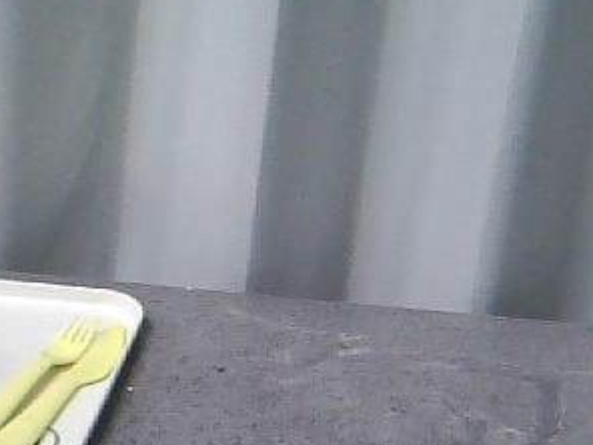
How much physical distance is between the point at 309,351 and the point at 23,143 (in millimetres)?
261

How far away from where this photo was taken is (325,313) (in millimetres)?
704

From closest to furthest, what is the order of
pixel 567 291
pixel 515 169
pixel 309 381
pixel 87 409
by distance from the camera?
pixel 87 409 < pixel 309 381 < pixel 515 169 < pixel 567 291

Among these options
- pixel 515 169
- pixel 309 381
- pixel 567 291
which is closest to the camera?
pixel 309 381

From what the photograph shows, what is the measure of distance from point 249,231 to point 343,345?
0.12 m

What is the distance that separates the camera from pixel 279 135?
0.70 meters

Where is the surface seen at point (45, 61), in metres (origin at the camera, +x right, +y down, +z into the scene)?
(-0.178, -0.114, 0.699)

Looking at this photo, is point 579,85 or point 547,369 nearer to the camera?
point 547,369

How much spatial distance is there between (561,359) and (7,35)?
43.4 cm

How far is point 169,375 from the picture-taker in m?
0.60

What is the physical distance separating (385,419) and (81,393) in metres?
0.18

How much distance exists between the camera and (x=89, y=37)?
2.344ft

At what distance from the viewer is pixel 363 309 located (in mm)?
716

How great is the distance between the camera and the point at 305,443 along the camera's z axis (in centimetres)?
54.5

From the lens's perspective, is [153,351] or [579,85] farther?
[579,85]

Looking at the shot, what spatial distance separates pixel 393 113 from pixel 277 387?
230 mm

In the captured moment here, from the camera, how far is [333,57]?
0.70 m

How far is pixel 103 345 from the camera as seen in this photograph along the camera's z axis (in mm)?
614

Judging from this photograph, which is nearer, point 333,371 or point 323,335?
point 333,371

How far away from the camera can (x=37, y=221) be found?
75.0cm

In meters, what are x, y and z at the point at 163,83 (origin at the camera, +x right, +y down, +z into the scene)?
(-0.097, -0.101, 0.723)

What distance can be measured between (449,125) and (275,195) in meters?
0.13

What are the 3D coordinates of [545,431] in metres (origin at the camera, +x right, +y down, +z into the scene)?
(0.145, 0.122, 0.577)
